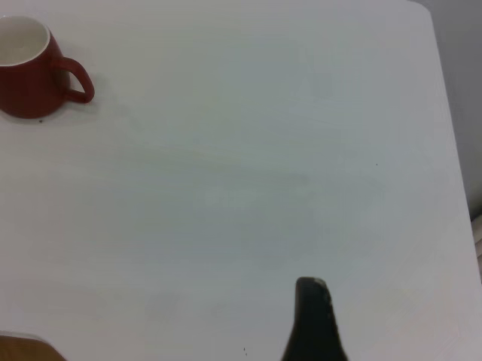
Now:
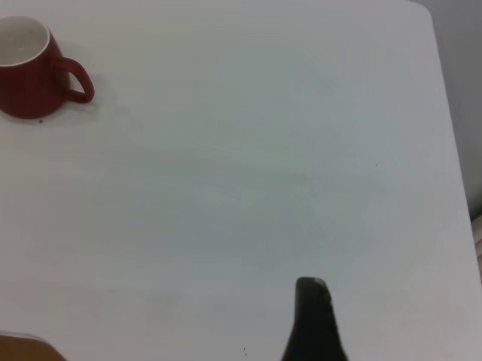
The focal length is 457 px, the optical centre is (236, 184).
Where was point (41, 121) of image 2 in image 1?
[41, 121]
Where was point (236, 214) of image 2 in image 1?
[236, 214]
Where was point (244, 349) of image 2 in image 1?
[243, 349]
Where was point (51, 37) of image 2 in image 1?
[51, 38]
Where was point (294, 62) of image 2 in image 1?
[294, 62]
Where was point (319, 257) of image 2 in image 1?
[319, 257]
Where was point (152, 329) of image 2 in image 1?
[152, 328]
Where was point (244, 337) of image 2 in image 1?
[243, 337]
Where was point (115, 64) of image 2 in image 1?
[115, 64]
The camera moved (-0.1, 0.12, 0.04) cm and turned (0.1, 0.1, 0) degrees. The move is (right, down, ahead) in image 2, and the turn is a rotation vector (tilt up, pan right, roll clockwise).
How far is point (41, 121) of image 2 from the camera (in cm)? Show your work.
In image 1: (41, 121)
Lens distortion: small
Corrected for the turn = (41, 121) rotated by (-0.1, -0.1, 0) degrees = (40, 122)
Shift in x = 40 - 41 = -1 px, too small to triangulate
Depth ≈ 55.5 cm
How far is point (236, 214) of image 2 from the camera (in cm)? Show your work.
In image 1: (236, 214)
Lens distortion: small
Corrected for the turn = (236, 214) rotated by (-0.1, -0.1, 0) degrees = (235, 215)
Shift in x = 235 - 236 = -1 px, too small to triangulate
Depth ≈ 51.8 cm
